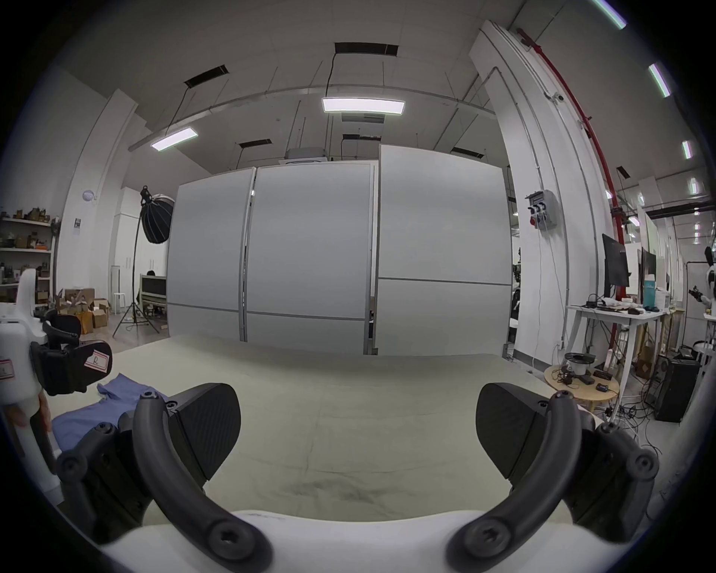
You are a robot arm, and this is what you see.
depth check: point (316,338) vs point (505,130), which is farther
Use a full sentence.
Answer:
Between point (316,338) and point (505,130), the one lying at greater depth is point (505,130).
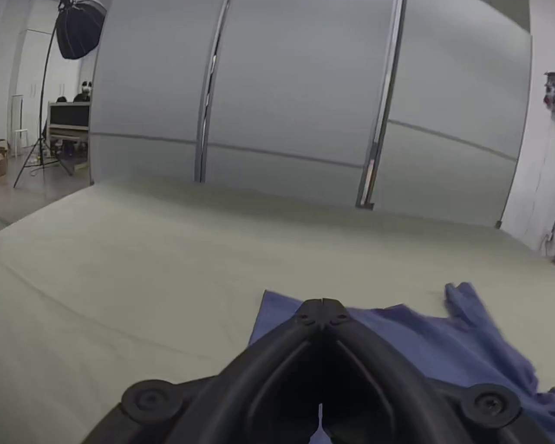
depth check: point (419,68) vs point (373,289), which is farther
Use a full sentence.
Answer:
Between point (419,68) and point (373,289), the one lying at greater depth is point (419,68).
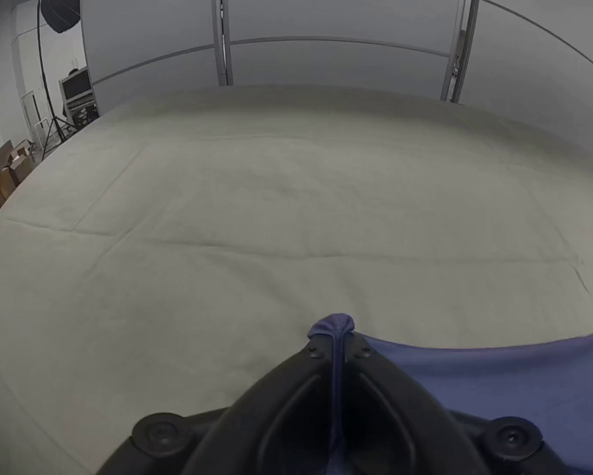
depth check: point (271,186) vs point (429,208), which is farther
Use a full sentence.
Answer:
Between point (271,186) and point (429,208), the one lying at greater depth is point (271,186).
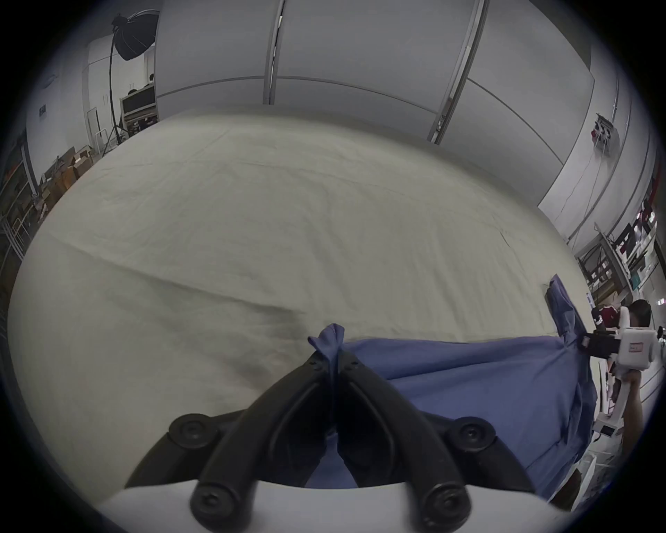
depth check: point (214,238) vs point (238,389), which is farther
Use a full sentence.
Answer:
Between point (214,238) and point (238,389), the one lying at greater depth is point (214,238).
